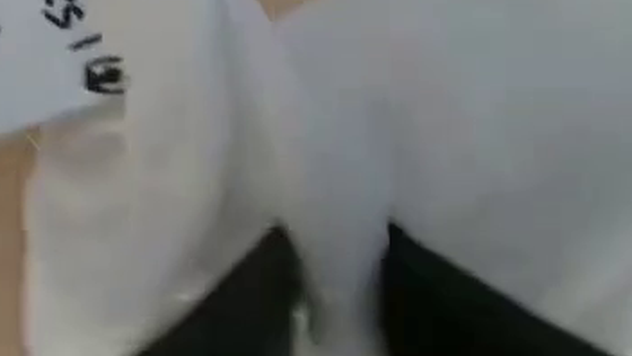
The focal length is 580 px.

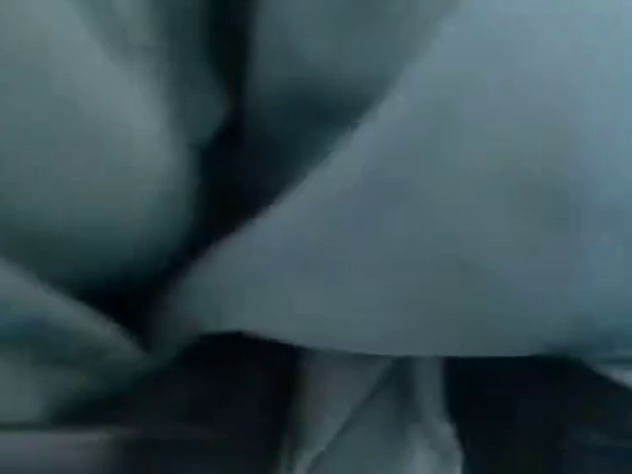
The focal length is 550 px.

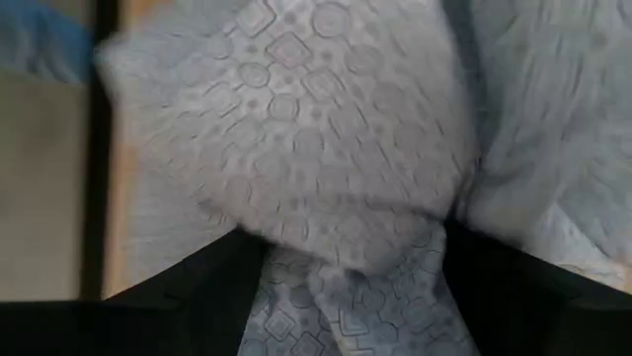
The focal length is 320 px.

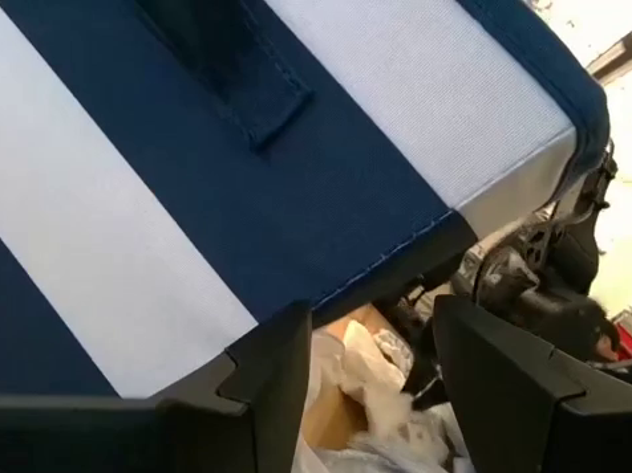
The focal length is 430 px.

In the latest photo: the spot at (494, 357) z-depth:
7.2 centimeters
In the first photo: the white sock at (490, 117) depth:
11.2 centimeters
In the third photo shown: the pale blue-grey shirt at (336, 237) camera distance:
8.9 centimeters
